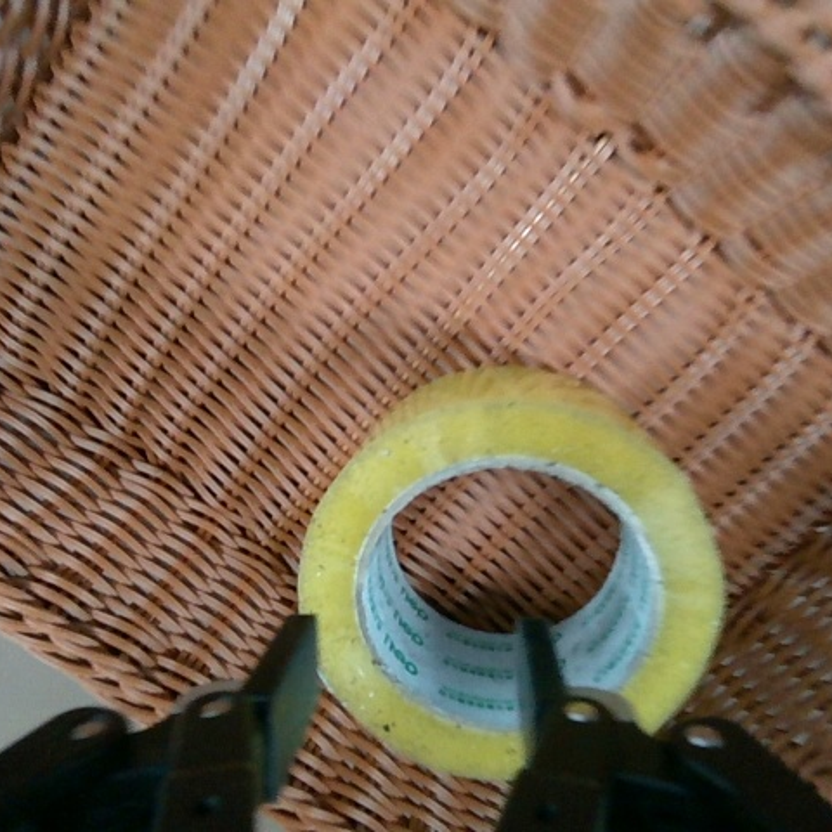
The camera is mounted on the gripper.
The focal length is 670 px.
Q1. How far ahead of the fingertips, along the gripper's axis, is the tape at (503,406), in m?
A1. 0.008 metres

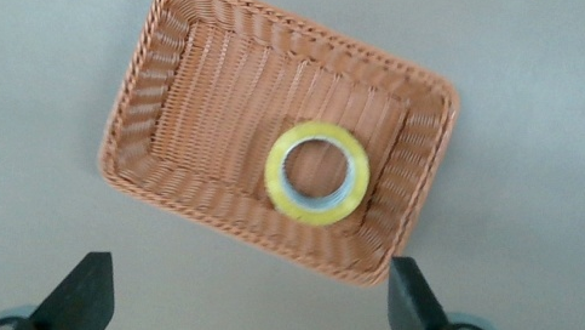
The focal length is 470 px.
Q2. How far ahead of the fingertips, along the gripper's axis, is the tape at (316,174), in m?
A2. 0.401 metres

